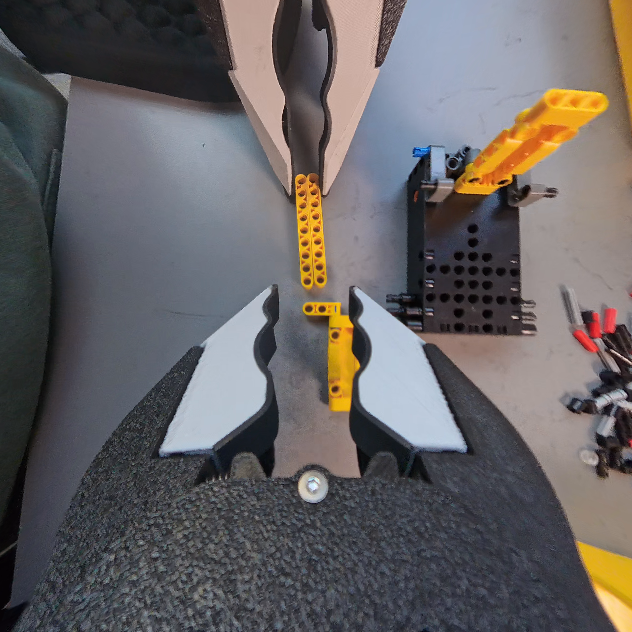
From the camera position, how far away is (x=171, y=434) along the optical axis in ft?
0.213

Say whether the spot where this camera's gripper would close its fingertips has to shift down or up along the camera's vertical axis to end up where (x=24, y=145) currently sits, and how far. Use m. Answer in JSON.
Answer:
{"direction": "up", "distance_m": 0.087}

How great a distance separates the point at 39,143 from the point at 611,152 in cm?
37.8

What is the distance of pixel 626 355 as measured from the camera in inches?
6.57

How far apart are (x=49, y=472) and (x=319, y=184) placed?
0.756 ft

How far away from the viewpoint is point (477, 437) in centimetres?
6.5

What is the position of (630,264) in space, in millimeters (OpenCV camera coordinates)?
(212, -35, 178)

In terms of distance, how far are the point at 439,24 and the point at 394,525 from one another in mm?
289

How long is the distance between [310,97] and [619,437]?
0.295 metres

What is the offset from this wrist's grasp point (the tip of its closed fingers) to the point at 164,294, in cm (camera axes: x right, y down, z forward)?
(-9.4, 0.1, 1.1)

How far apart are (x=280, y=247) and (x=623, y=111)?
0.261m

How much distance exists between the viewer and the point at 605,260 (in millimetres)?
178

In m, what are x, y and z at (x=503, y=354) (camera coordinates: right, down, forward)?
(0.120, 0.025, 0.170)

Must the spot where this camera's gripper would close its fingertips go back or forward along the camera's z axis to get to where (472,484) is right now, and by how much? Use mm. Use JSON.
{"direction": "back", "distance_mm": 97}

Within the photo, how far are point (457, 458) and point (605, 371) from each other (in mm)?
188

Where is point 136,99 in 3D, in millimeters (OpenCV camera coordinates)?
(-117, -141, 172)

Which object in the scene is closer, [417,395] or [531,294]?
[417,395]

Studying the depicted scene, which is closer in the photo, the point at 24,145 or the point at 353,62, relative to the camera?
the point at 353,62

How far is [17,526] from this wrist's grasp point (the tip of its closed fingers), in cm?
22.2

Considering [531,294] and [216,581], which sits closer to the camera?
[216,581]

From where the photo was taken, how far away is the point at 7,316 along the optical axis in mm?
129

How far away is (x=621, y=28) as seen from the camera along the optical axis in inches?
7.20

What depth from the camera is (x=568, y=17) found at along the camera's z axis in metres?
0.191

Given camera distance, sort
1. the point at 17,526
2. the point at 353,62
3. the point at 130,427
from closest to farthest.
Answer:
1. the point at 130,427
2. the point at 353,62
3. the point at 17,526

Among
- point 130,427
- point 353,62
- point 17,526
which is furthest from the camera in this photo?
point 17,526

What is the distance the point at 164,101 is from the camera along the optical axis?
6.82 inches

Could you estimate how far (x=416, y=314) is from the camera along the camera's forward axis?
147 mm
